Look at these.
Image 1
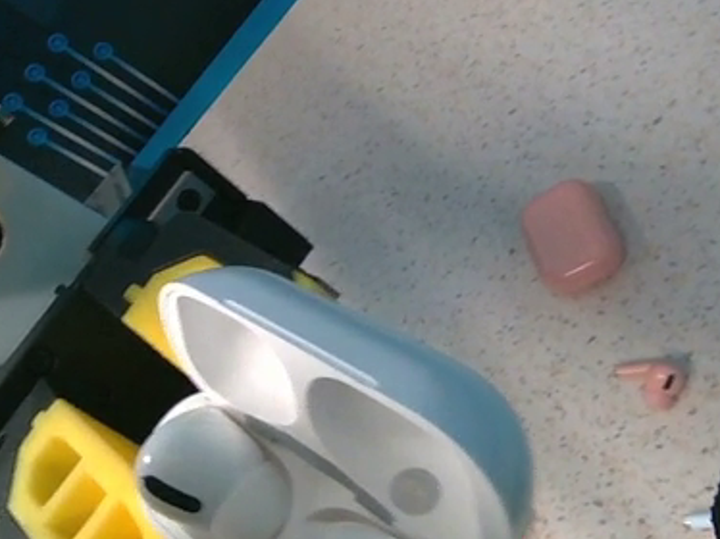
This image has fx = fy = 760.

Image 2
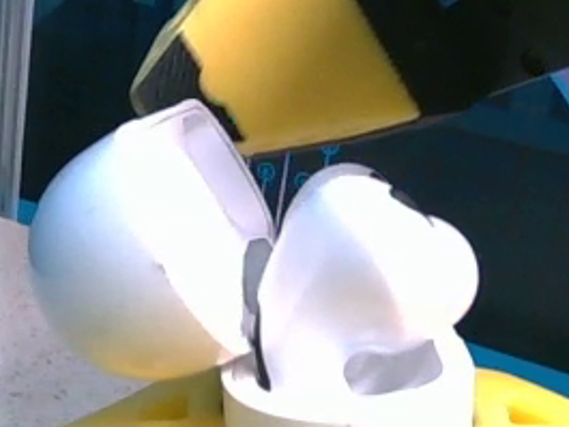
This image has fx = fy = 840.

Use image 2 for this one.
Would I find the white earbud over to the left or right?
right

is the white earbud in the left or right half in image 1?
left

